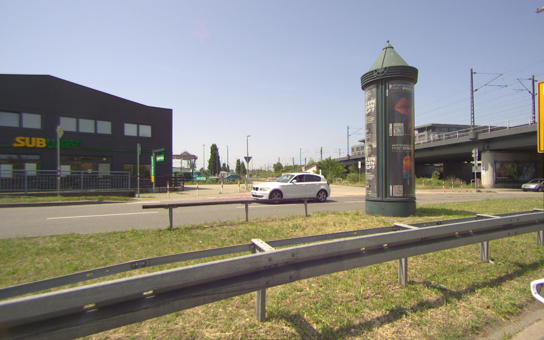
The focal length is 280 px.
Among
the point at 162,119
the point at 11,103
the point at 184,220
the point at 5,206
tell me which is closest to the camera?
the point at 184,220

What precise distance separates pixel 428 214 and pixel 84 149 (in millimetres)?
24060

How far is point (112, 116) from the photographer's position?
23.3m

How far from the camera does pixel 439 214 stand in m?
8.37

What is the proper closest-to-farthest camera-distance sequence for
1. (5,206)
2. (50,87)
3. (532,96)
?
(5,206), (532,96), (50,87)

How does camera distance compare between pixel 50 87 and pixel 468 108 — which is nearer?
pixel 50 87

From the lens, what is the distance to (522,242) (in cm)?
550

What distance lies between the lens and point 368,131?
29.1ft

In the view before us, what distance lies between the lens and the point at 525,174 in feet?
126

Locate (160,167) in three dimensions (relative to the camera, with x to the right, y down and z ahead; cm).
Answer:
(-1043, -36, 2568)

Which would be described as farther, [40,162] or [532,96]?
[40,162]

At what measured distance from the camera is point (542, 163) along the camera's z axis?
3935cm

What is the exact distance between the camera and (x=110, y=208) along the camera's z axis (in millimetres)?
9854

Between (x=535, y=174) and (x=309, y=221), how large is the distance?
1874 inches

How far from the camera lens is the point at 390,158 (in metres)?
8.42

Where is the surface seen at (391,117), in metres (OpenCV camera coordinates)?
(3.54, -1.58, 8.42)

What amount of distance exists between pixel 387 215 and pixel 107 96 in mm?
23704

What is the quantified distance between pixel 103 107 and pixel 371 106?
2238cm

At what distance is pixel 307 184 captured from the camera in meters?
13.7

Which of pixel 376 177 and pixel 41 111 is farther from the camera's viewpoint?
pixel 41 111

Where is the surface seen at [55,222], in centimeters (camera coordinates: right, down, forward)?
(-562, 124, 715)

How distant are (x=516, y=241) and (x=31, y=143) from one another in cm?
2663

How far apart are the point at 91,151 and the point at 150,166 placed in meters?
4.61
